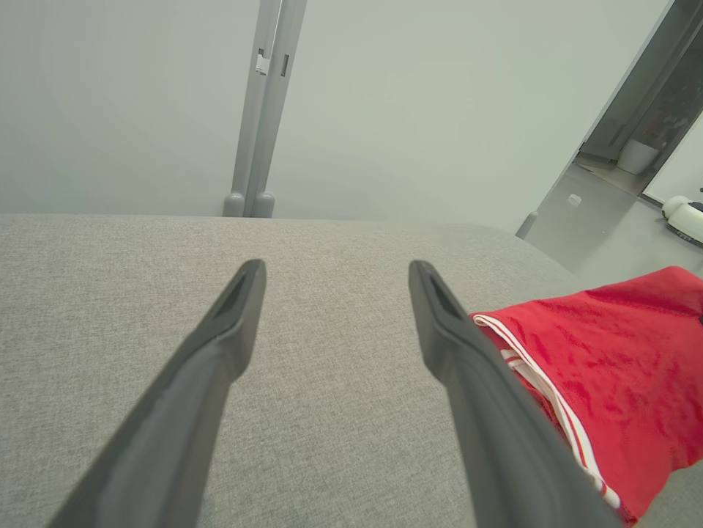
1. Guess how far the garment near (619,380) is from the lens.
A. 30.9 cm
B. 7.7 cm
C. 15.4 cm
A
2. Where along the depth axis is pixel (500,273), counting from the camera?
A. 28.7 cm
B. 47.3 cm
B
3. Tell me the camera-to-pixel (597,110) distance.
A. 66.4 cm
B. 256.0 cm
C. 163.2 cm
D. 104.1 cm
D
